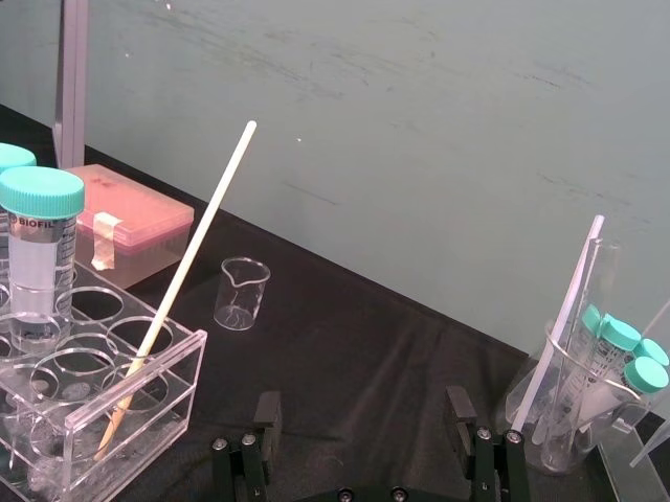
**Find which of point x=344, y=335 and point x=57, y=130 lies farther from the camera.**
point x=57, y=130

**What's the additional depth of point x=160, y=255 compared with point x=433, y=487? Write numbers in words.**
four inches

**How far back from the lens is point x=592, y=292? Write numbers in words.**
twelve inches

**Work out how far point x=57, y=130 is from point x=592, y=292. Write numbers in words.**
twenty-five inches

